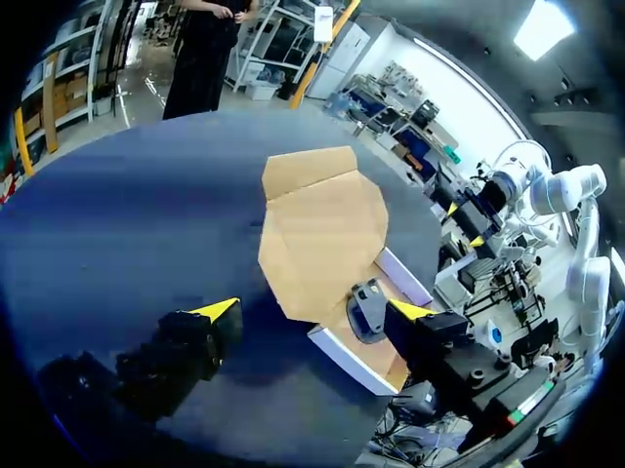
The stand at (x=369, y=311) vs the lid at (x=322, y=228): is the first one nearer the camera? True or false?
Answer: false
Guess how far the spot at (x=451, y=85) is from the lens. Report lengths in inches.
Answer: It's 113.7 in away.
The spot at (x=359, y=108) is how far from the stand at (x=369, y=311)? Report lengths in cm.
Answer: roughly 412.4 cm
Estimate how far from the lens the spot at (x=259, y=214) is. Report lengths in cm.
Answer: The camera is 30.4 cm from the spot at (x=259, y=214).
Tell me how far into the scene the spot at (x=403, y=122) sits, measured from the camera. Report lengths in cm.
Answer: It's 367.0 cm away.
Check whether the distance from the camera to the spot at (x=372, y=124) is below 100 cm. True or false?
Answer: false
